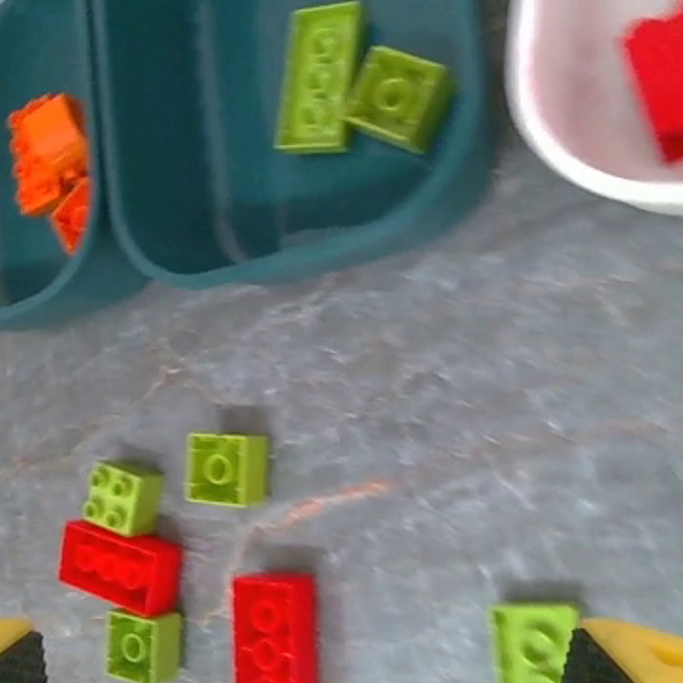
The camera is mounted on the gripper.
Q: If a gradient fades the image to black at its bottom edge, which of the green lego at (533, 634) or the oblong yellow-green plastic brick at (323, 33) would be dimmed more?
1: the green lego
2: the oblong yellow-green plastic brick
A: 1
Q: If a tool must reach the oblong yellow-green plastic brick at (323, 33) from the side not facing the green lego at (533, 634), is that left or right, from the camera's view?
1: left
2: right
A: 1
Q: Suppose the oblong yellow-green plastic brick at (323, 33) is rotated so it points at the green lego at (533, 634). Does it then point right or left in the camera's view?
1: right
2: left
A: 1
